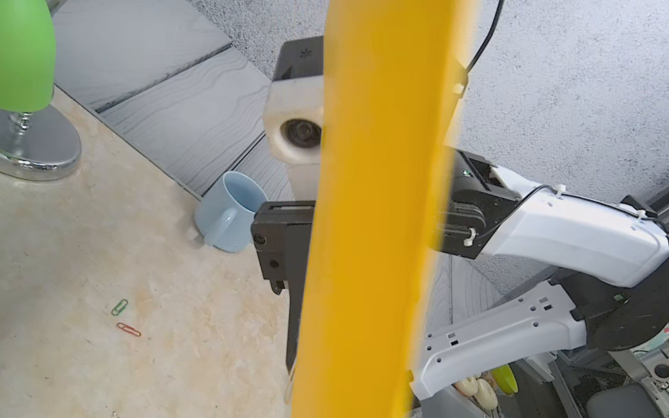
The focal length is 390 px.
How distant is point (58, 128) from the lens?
1.688ft

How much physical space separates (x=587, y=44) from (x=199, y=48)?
574 millimetres

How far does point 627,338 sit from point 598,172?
361 mm

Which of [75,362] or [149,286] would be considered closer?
[75,362]

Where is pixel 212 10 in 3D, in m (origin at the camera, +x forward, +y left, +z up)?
(0.642, 0.192, 0.281)

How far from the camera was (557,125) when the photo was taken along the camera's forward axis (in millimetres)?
684

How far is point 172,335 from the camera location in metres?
0.447

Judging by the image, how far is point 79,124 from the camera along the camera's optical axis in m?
0.585

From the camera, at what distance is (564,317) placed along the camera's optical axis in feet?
1.391

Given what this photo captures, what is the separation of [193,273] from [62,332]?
0.200 metres

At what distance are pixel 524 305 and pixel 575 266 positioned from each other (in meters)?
0.085

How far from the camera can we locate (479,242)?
0.333 m

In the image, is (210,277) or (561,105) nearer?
(210,277)

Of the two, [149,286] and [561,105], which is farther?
[561,105]

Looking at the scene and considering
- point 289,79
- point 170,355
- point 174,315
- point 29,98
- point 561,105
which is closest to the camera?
point 289,79

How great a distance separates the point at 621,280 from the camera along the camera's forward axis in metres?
0.398

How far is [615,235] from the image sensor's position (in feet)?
1.234

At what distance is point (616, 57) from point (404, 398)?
2.421 feet

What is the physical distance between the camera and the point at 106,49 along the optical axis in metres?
0.662

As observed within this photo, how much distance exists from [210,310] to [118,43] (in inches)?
17.70

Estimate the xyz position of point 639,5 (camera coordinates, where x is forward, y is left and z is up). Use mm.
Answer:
(622, -401, 247)

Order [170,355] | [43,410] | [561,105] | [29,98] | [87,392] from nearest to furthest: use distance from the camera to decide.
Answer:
[43,410] < [87,392] < [29,98] < [170,355] < [561,105]

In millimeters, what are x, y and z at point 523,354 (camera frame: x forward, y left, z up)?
(447, -209, -155)
